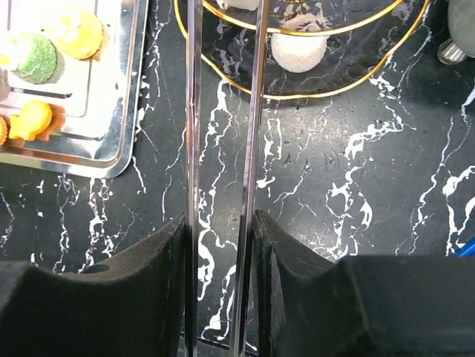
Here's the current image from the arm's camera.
Is the fingertip distance to the tray seen at (91, 94) shorter than 20 cm? Return JSON. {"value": false}
